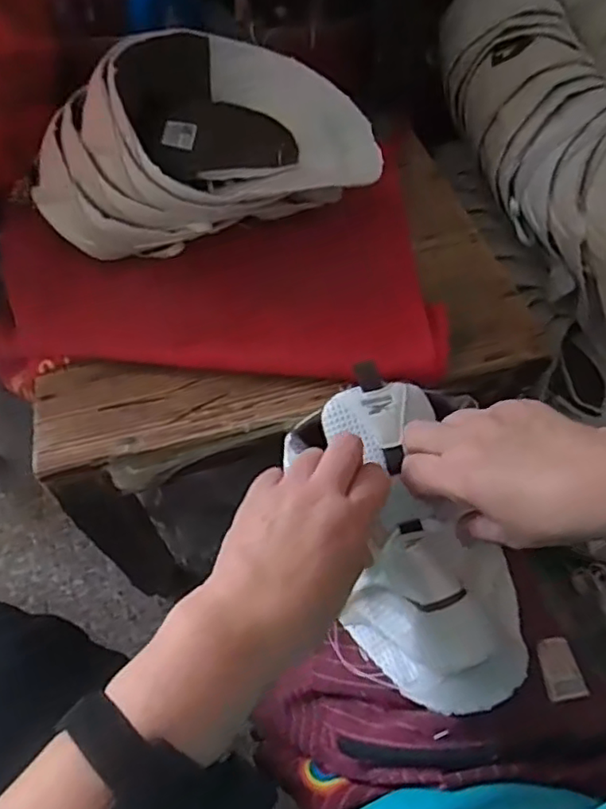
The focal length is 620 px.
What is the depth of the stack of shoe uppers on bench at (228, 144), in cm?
51.5
